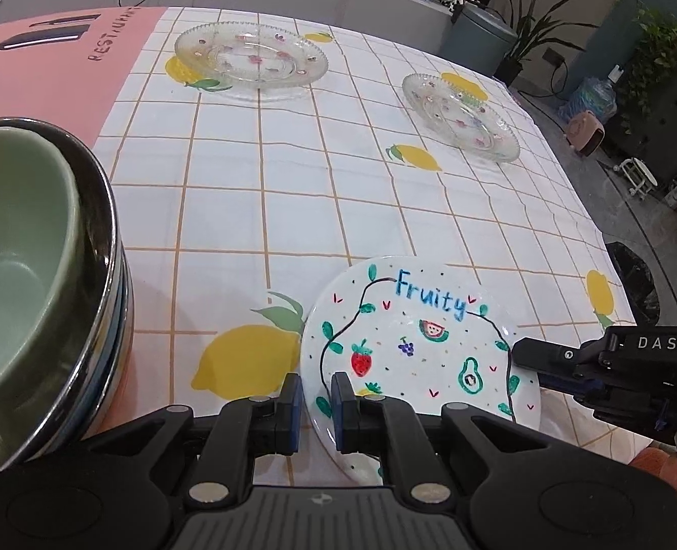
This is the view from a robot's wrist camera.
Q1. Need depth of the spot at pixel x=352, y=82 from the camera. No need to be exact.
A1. In camera coordinates, the spot at pixel x=352, y=82 has a depth of 35 cm.

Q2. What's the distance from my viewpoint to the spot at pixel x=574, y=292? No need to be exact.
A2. The depth of the spot at pixel x=574, y=292 is 29 cm.

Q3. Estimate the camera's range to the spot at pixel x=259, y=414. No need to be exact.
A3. Measured from the camera, the spot at pixel x=259, y=414 is 10 cm away.

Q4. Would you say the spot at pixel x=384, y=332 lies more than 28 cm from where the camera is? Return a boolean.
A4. false

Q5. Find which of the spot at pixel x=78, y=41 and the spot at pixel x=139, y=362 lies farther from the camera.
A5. Between the spot at pixel x=78, y=41 and the spot at pixel x=139, y=362, the more distant from the lens is the spot at pixel x=78, y=41.

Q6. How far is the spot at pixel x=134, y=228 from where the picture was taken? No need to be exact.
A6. The distance between the lens and the spot at pixel x=134, y=228 is 18 cm.

